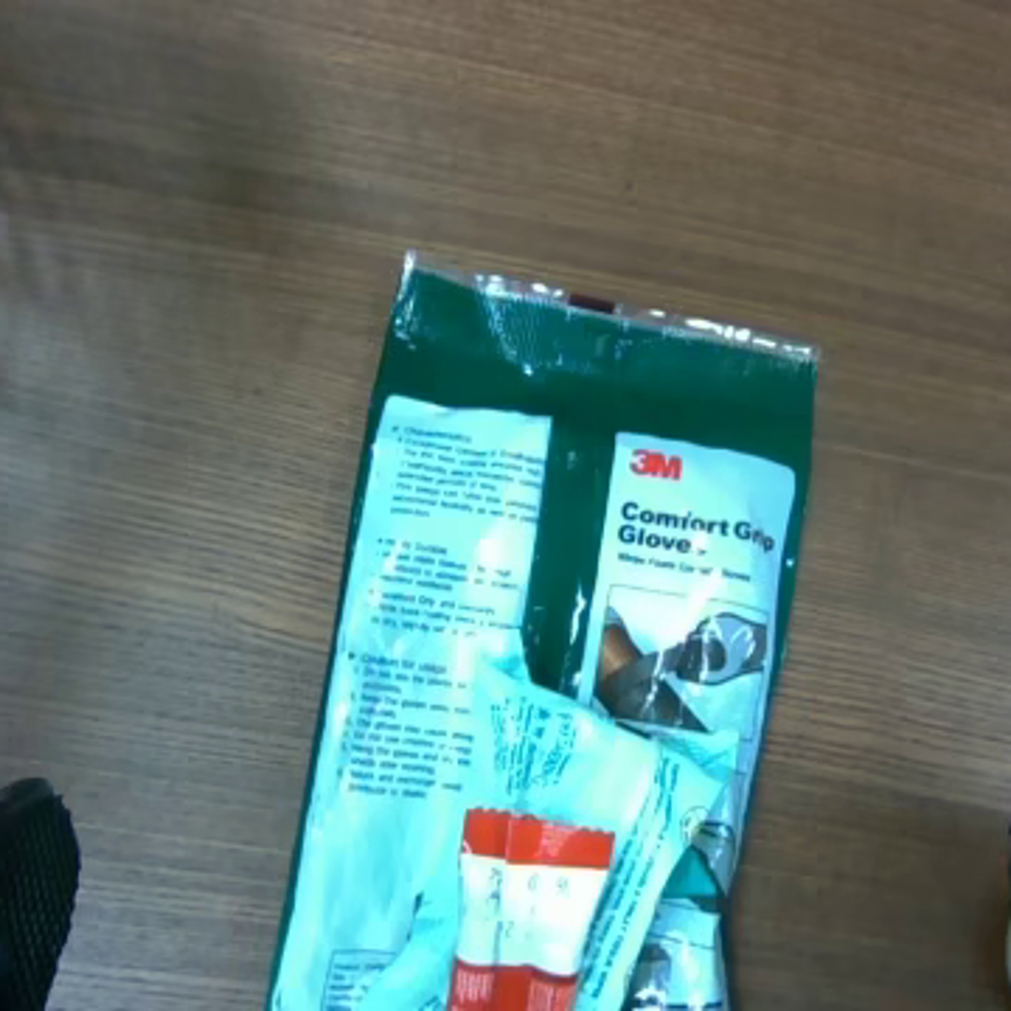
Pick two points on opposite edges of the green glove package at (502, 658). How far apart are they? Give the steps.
Real span ≈ 12.5 cm
Edge pixels: (337, 631), (764, 703)
Span in pixels = √((764 − 337)² + (703 − 631)²) = 433 px
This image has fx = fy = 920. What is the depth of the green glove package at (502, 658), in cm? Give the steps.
Depth = focal length × real span ÷ span in pixels = 920 × 12.5 ÷ 433 = 26.6 cm
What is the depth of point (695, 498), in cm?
27.6
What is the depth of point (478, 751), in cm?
22.9
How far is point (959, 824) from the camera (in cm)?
28.7
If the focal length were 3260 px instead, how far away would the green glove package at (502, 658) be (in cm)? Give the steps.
Depth = focal length × real span ÷ span in pixels = 3260 × 12.5 ÷ 433 = 94.1 cm
